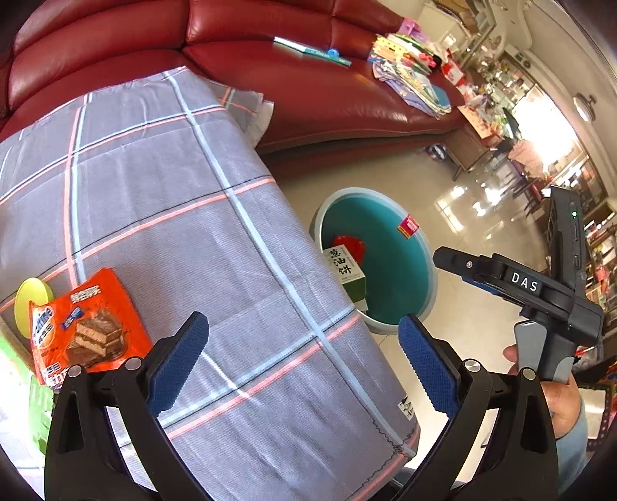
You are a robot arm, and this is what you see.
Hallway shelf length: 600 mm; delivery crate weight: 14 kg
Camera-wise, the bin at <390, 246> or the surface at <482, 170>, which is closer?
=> The bin at <390, 246>.
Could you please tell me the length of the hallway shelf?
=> 600 mm
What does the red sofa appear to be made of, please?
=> It appears to be covered in leather or a leather-like material.
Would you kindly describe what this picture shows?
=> A black gripper with blue pads is held over a plaid-covered surface with an orange snack packet on it, beside a teal-lined bin on a shiny floor and a red sofa in a cluttered room.
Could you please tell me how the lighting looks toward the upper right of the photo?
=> It is very bright there, with an overexposed glare and shiny reflections on the floor.
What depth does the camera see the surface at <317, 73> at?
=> 606 millimetres.
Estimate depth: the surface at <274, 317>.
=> 186 millimetres.
